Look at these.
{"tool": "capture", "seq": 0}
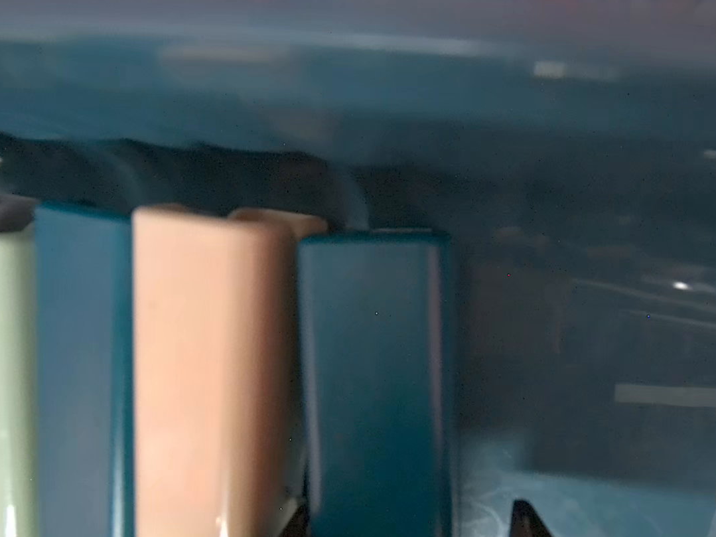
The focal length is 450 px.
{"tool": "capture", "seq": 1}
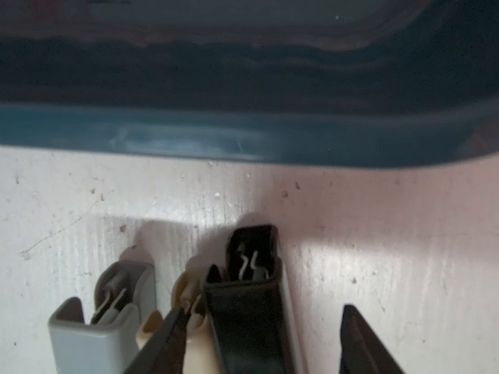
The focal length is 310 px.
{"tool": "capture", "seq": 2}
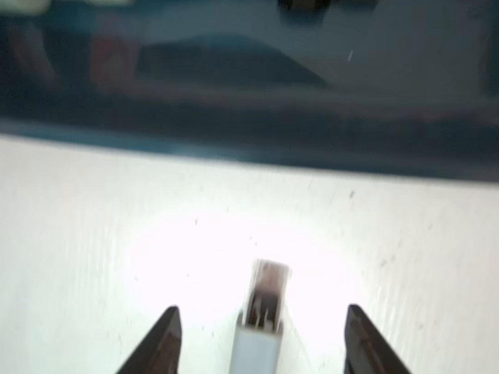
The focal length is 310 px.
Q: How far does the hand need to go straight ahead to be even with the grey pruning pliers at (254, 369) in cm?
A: 4.2cm.
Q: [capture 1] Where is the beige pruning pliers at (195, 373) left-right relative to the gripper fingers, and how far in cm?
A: Left by 2.6cm.
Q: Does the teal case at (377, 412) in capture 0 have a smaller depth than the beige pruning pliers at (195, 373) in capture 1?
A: Yes.
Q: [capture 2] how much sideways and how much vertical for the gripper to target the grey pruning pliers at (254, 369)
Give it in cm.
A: Left by 0.9cm and down by 9.5cm.
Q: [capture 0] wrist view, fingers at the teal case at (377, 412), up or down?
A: Up.
